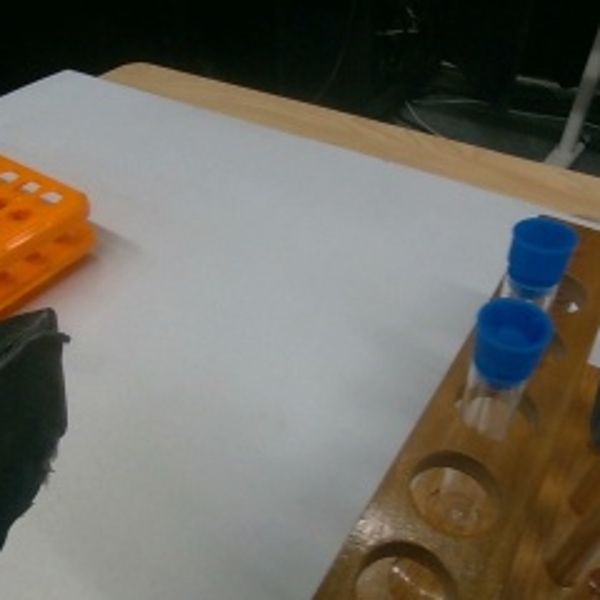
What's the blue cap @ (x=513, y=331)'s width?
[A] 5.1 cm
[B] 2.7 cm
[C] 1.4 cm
C
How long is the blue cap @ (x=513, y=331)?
2.0 cm
